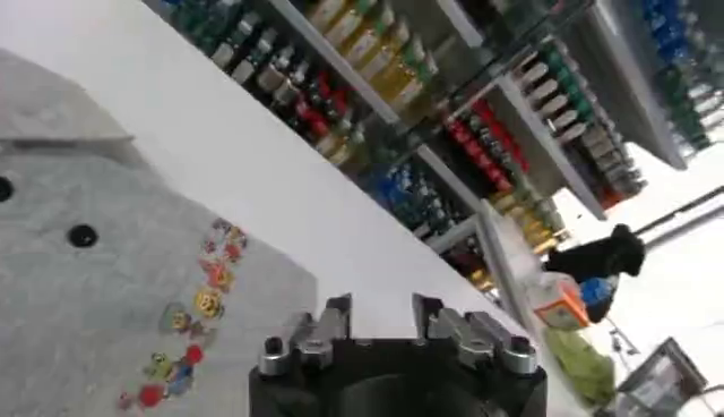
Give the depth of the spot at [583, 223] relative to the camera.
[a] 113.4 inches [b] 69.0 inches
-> [b]
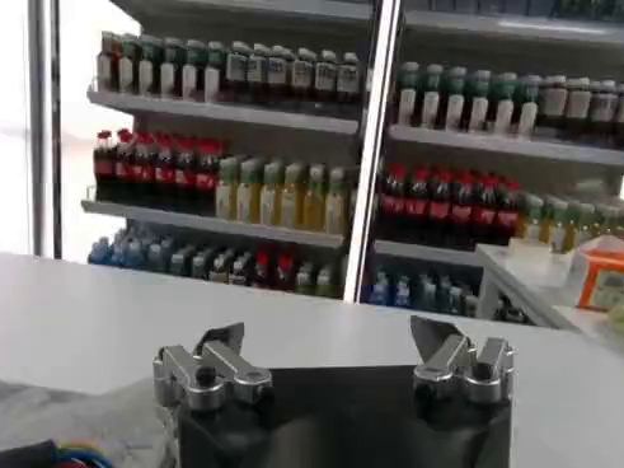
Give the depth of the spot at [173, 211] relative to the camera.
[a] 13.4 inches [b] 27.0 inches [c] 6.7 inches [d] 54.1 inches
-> [d]
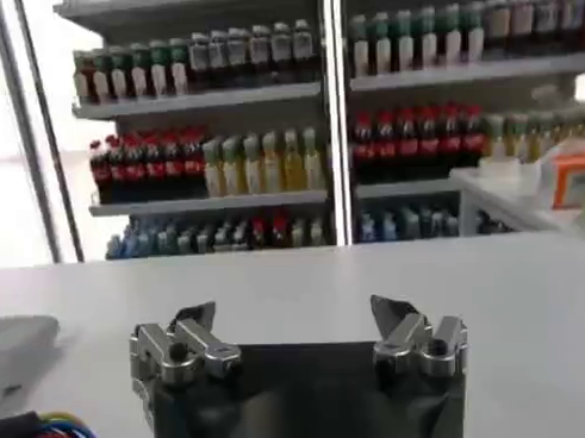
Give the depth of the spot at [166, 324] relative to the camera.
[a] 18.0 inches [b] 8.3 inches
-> [a]
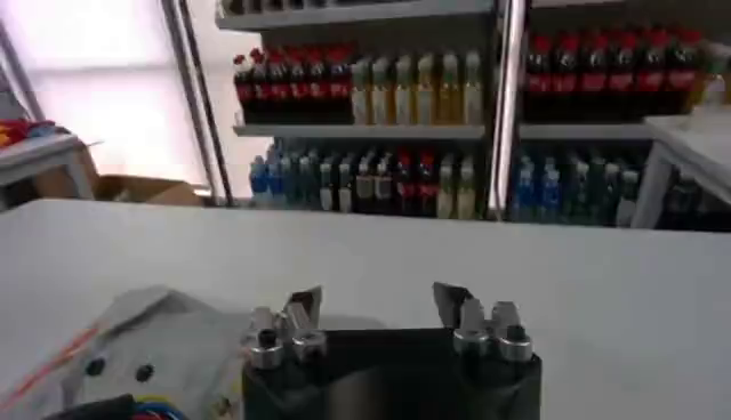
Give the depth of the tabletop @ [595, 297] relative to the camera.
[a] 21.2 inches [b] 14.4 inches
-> [b]
